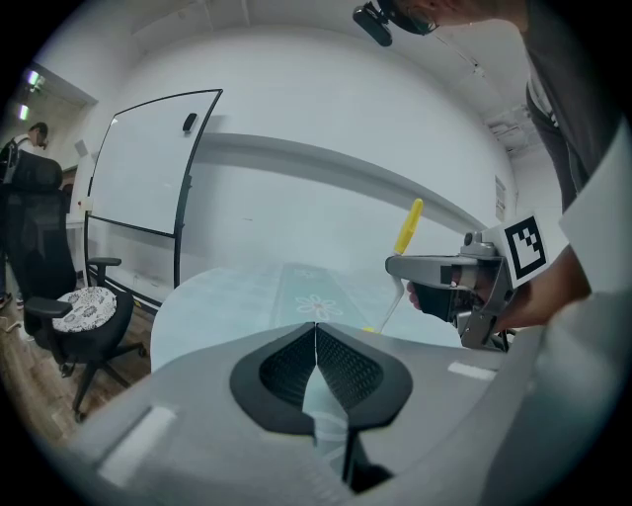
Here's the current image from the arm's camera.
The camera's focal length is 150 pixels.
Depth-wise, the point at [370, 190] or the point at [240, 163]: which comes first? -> point at [240, 163]
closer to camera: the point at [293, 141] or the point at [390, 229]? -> point at [293, 141]
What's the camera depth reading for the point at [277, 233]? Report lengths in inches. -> 42
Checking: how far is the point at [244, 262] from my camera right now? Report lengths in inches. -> 41
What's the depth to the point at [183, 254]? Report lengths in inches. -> 38
